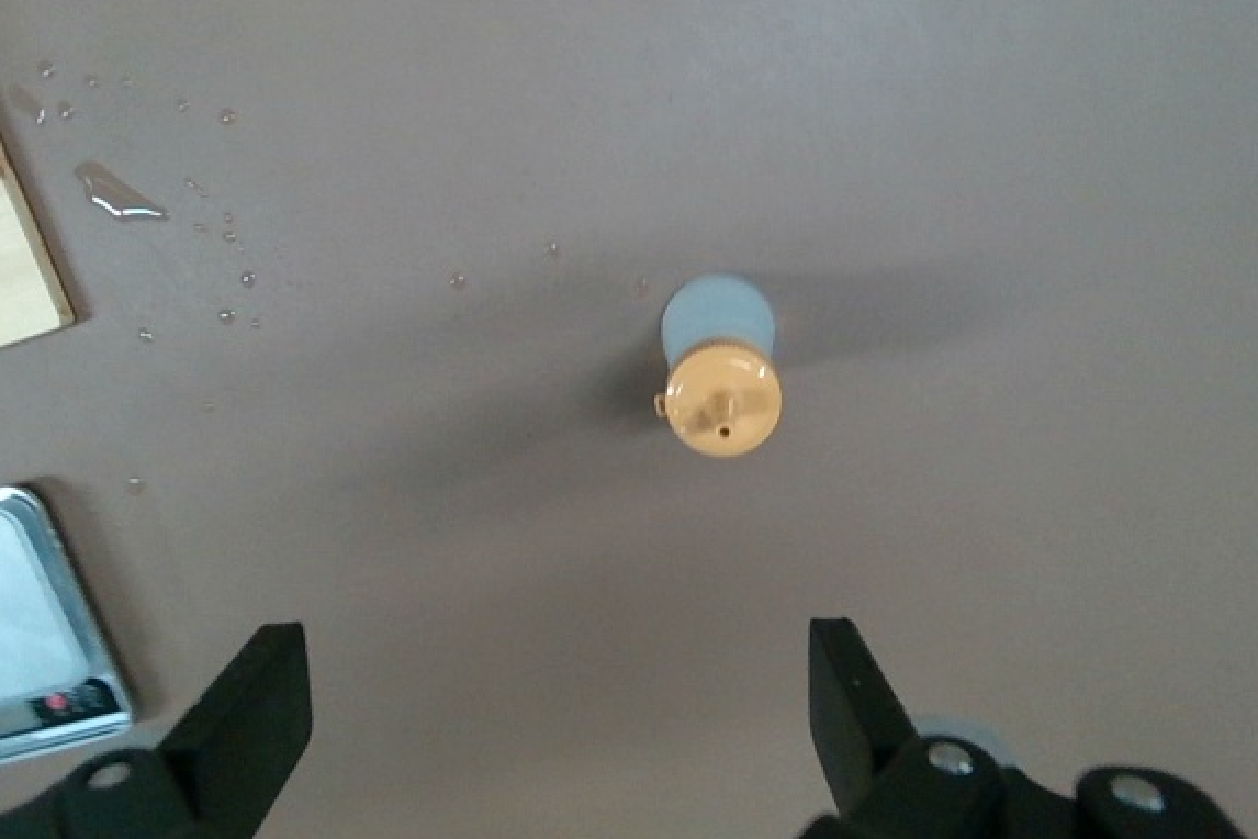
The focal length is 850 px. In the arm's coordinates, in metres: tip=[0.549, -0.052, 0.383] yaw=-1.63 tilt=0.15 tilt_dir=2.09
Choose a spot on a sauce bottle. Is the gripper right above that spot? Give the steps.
Sauce bottle: at (721, 365)
Where the gripper would land: (670, 296)
Gap right in the image ≈ 0.031 m
Gap up in the image ≈ -0.005 m
Image right, in the arm's axes = (cos(yaw), sin(yaw)) = (cos(-1.63), sin(-1.63)) = (-0.059, -0.998)
Image up, in the arm's axes = (-sin(yaw), cos(yaw)) = (0.998, -0.059)
Move = gap right × image right + gap up × image up = 0.031 × (-0.059, -0.998) + (-0.005) × (0.998, -0.059) = (-0.007, -0.031) m
Goal = tip + move = (0.549, -0.052) + (-0.007, -0.031) = (0.542, -0.083) m
Length of the move = √((-0.007)² + (-0.031)²) = 0.032 m
Lined up (within 0.02 m)? 0.032 ≥ 0.02, so no
